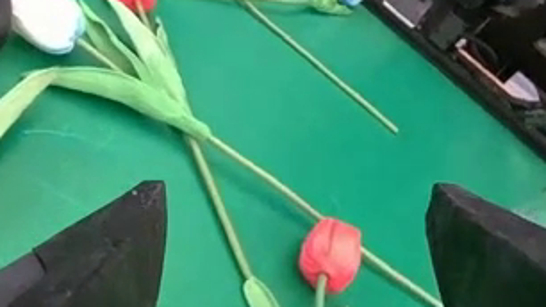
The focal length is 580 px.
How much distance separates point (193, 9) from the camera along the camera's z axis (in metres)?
0.459

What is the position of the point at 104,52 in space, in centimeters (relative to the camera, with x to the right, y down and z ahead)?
(-10.0, -6.0, 33.3)

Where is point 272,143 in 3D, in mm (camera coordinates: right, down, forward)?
(-1, -7, 400)

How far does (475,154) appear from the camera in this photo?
618 mm

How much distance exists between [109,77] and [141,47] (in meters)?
0.055

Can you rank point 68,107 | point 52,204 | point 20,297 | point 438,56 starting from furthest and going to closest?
1. point 438,56
2. point 68,107
3. point 52,204
4. point 20,297

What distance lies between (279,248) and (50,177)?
132 millimetres

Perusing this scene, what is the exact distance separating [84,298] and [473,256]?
0.051 m

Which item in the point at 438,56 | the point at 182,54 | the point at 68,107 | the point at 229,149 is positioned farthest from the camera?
the point at 438,56

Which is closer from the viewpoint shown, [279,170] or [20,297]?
[20,297]

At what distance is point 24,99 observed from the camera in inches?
10.27

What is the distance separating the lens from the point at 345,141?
1.525 feet

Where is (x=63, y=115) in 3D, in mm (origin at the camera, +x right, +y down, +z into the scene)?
(-111, -20, 296)

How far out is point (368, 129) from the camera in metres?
0.505

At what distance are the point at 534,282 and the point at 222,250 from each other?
9.52 inches

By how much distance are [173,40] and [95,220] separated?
0.342 m

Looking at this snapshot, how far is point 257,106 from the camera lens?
42.1 centimetres

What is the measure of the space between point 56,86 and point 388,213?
0.818 ft

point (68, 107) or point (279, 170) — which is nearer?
point (68, 107)

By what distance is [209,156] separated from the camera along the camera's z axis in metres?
0.348

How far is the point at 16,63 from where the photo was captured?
0.297m

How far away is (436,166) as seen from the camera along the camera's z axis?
537 millimetres

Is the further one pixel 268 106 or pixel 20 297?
pixel 268 106
